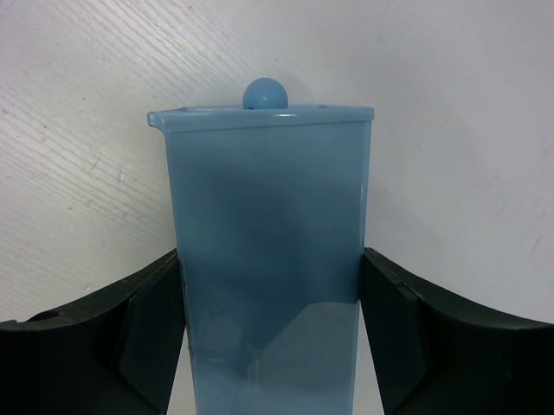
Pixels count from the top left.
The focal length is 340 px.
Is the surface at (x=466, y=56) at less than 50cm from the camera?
Yes
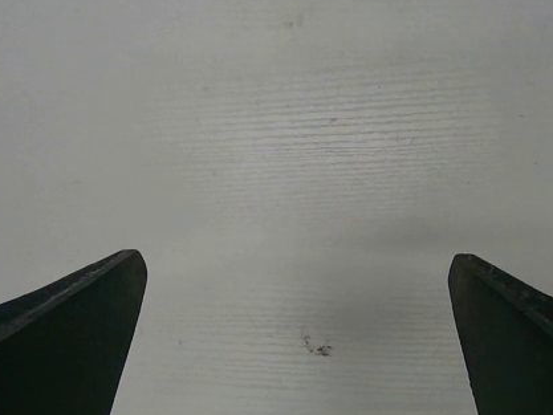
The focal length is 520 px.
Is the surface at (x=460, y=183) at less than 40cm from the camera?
Yes
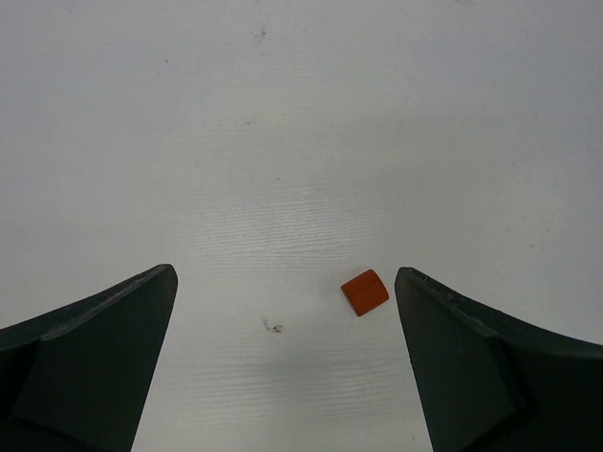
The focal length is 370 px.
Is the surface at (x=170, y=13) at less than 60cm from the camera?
Yes
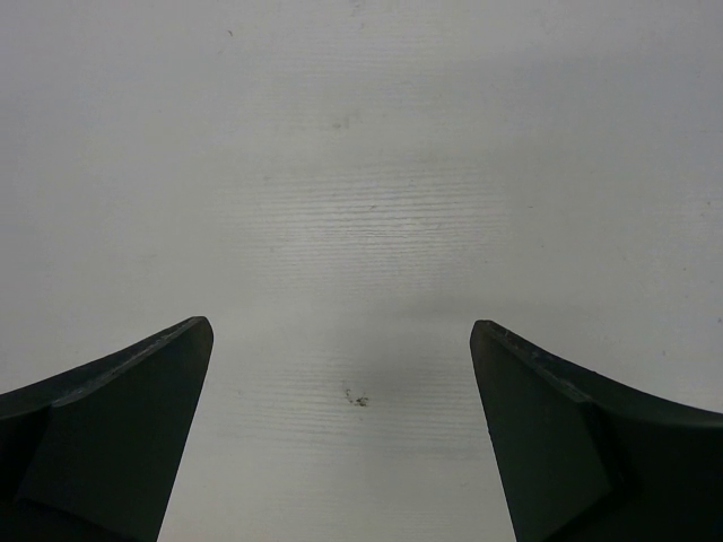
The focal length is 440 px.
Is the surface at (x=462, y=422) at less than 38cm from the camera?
Yes
